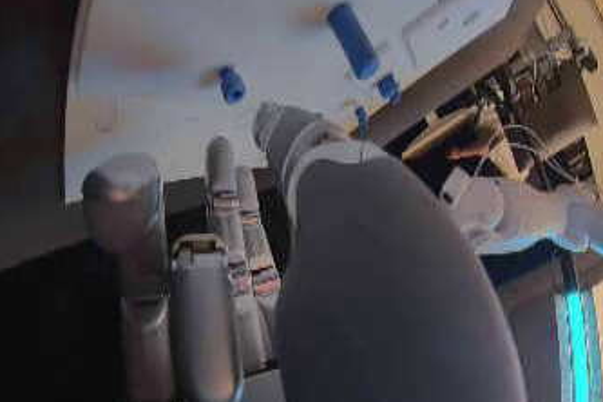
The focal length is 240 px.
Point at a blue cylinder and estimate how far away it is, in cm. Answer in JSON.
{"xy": [352, 38], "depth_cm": 12.1}
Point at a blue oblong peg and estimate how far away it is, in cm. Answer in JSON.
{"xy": [232, 84], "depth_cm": 12.1}
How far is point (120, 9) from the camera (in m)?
0.064
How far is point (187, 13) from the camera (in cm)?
8.5
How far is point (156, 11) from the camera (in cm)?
7.5
